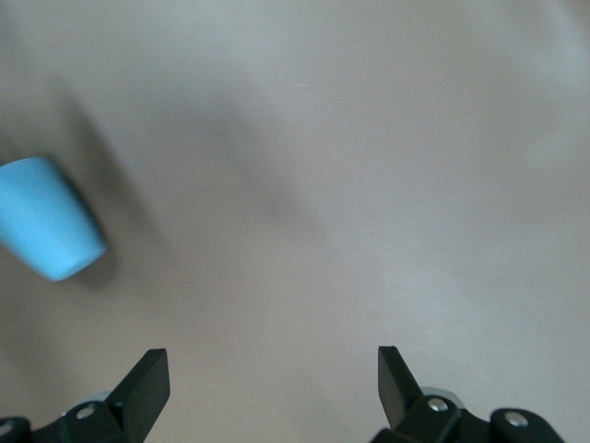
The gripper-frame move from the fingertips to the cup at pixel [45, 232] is 0.216 metres left, 0.033 metres up and 0.163 metres forward.
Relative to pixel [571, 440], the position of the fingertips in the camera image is higher.
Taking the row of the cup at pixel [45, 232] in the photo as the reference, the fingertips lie below it.
